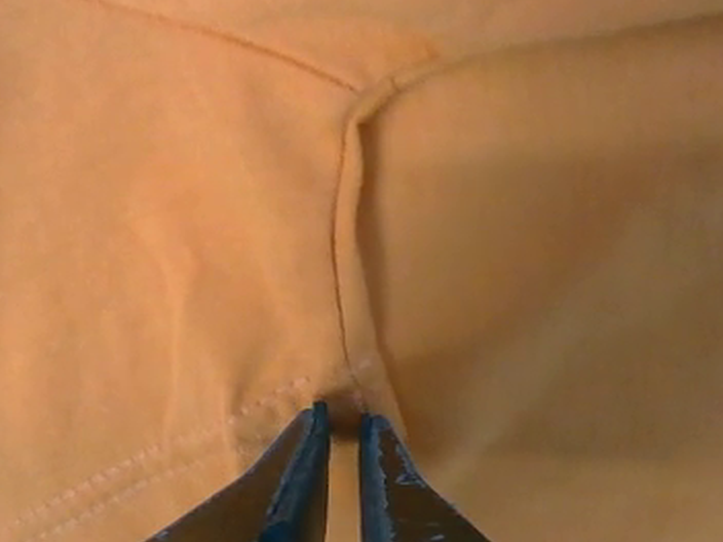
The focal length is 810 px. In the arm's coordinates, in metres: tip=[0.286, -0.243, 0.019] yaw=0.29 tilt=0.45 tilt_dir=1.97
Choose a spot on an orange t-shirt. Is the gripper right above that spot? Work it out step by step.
Orange t-shirt: at (604, 159)
Going straight down, the gripper lands at: (344, 421)
Error right in the picture ≈ 0.042 m
Error up in the picture ≈ 0.051 m
Picture right, in the arm's axes = (cos(yaw), sin(yaw)) = (cos(0.29), sin(0.29)) = (0.958, 0.286)
Picture up, in the arm's axes = (-sin(yaw), cos(yaw)) = (-0.286, 0.958)
Move = error right × picture right + error up × picture up = 0.042 × (0.958, 0.286) + 0.051 × (-0.286, 0.958) = (0.026, 0.061) m
Target = tip + move = (0.286, -0.243) + (0.026, 0.061) = (0.312, -0.182) m
Length of the move = √(0.026² + 0.061²) = 0.066 m
Lined up (within 0.02 m)? 0.066 ≥ 0.02, so no
